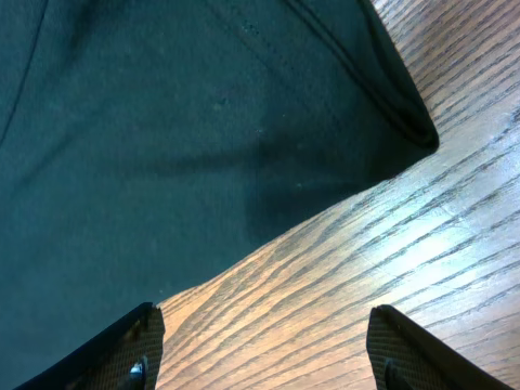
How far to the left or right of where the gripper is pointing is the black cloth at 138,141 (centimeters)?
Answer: Left: 5.3 centimeters
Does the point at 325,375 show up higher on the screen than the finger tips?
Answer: No
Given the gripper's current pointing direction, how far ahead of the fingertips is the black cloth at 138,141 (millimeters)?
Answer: 71 millimeters
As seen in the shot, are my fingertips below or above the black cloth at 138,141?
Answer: Below
